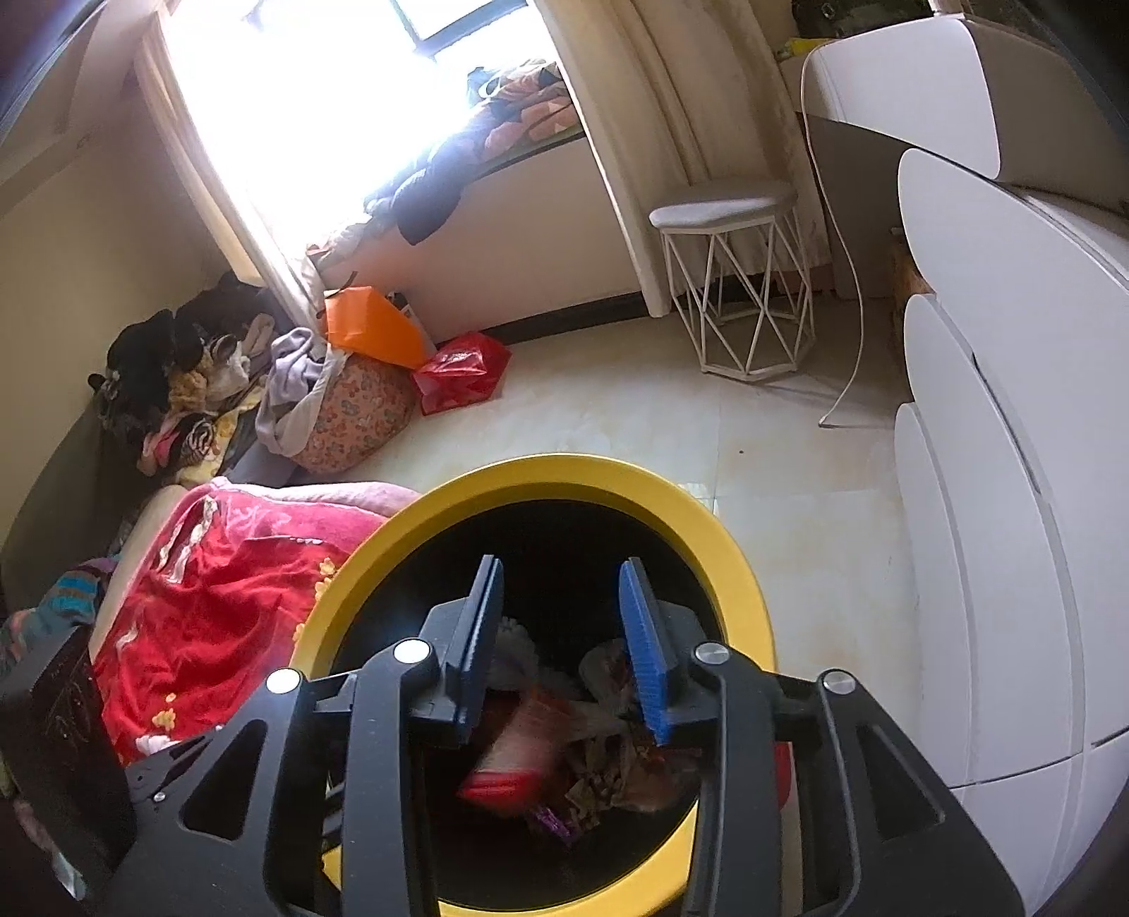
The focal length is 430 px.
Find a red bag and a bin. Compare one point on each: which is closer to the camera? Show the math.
Red bag: pixel (464, 374), depth ≈ 145.1 cm
Bin: pixel (562, 520), depth ≈ 26.3 cm
Depths: 26.3 < 145.1
Closer: bin
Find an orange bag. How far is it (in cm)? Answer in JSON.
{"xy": [362, 323], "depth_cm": 136.8}
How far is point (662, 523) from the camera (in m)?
0.203
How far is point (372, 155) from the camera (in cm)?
138.8
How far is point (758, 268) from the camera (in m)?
1.063
